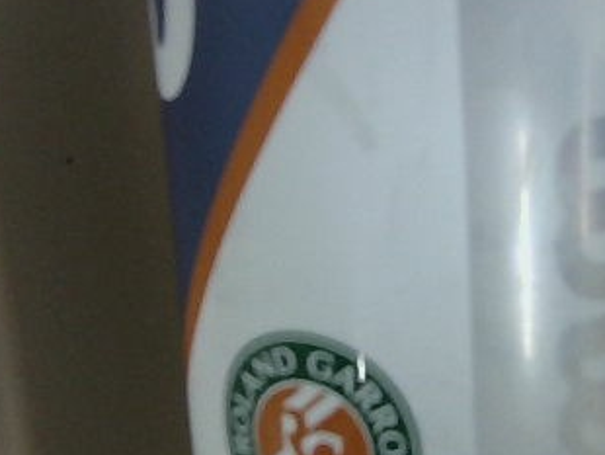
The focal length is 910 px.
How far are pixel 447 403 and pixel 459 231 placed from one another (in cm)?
2.1

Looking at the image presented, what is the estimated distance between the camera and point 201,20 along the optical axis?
0.112 m

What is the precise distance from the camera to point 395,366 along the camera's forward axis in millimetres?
108

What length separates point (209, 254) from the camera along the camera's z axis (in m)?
0.118

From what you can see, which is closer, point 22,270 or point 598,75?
point 598,75

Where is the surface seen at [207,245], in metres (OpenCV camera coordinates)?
(-0.012, 0.002, 0.119)

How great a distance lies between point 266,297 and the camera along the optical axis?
113mm

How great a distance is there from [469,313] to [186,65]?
47 millimetres

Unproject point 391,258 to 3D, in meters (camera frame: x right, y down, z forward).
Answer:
(0.010, 0.004, 0.106)

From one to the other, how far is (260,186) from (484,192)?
0.027 metres

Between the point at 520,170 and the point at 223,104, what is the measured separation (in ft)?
0.121

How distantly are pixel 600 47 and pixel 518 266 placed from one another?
0.090 ft

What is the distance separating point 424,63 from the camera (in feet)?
0.334

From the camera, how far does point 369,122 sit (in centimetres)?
10.4

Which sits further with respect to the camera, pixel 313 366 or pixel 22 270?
pixel 22 270

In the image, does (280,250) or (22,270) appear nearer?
(280,250)

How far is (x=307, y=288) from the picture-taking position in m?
0.110

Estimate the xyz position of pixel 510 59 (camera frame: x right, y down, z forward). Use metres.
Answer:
(0.024, -0.019, 0.102)

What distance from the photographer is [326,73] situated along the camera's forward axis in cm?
10.4

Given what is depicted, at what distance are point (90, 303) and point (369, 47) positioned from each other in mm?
95

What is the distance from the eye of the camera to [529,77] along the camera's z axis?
0.336 feet
